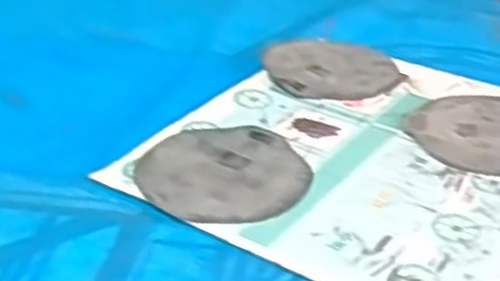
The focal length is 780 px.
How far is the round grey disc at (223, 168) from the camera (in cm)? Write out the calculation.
Endpoints: (133, 181), (311, 168)
Actual size ≈ 15.7 cm
Size in pixels = √((311 - 133)² + (181 - 168)²) = 178 px
Distance from the camera = focal length · actual size / size in pixels = 780 · 15.7 / 178 = 68.8 cm
